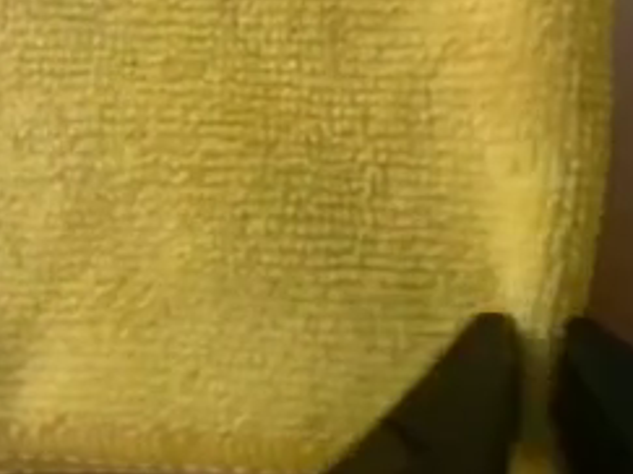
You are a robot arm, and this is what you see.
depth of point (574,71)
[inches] 3.8 in.
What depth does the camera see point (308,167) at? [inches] 4.3 in.
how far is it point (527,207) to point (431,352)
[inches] 0.9 in.
